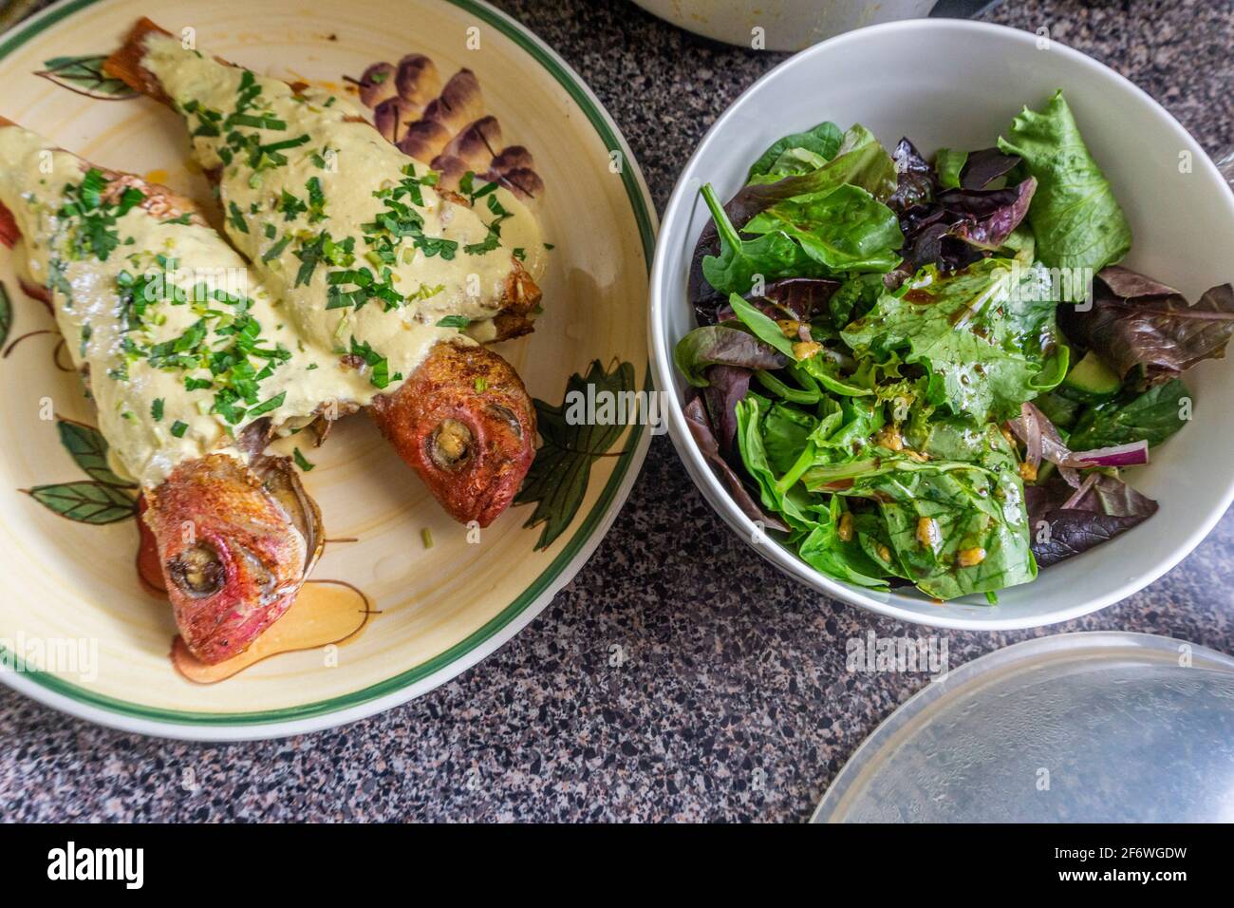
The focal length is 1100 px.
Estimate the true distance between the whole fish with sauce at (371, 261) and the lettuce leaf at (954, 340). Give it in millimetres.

roughly 223 mm

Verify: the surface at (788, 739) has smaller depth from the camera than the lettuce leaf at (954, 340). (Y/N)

N

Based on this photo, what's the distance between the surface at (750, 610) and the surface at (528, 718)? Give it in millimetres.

roughly 107 mm

